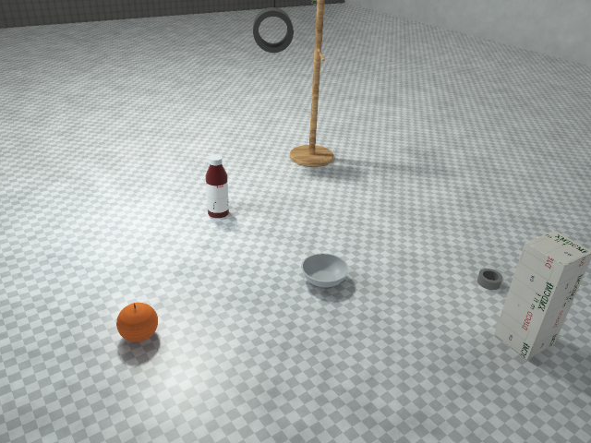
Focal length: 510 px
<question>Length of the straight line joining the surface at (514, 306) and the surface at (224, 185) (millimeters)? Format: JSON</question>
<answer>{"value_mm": 672}</answer>
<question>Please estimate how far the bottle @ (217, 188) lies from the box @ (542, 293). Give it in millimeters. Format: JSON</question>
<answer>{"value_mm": 715}</answer>
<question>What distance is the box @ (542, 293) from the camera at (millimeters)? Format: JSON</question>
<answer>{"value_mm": 810}</answer>
